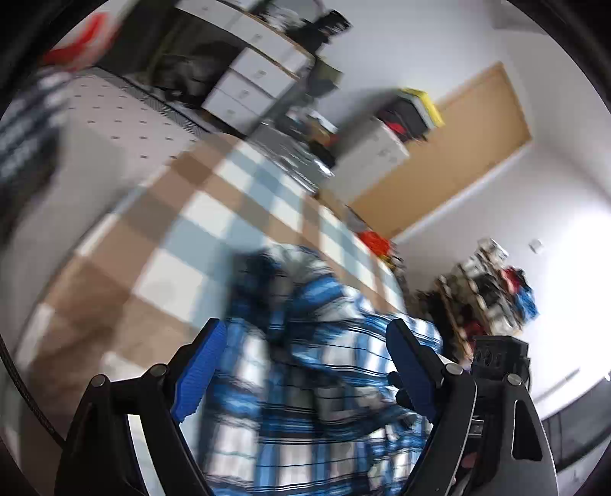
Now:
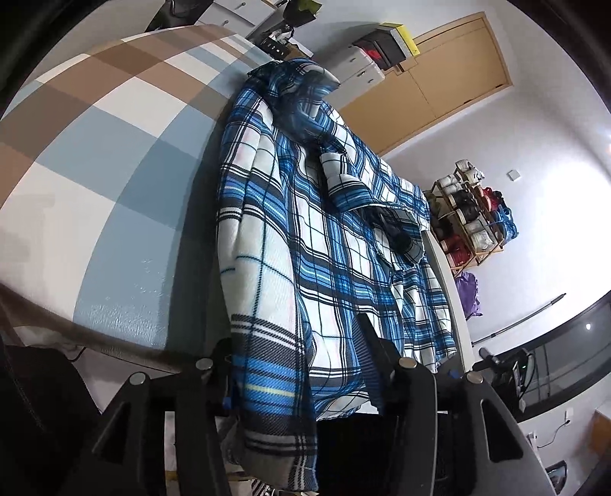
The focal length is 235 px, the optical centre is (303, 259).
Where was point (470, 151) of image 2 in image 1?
[493, 221]
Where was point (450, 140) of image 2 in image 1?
[472, 213]
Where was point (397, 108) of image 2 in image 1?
[421, 182]
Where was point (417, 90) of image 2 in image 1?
[441, 162]
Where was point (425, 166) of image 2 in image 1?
[447, 243]
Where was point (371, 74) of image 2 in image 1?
[394, 153]
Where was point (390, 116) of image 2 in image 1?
[414, 190]
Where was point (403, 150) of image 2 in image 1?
[426, 225]
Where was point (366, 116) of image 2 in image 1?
[390, 191]
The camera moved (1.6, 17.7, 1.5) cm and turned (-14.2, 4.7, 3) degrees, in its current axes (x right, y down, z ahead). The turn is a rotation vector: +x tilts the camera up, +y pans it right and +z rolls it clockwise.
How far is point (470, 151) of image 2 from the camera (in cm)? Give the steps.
Match in image 1: (493, 221)
Lens distortion: too large to triangulate
Depth ≈ 149.4 cm
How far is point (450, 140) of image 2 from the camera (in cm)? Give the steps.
Match in image 1: (472, 213)
Lens distortion: too large to triangulate
Depth ≈ 166.8 cm
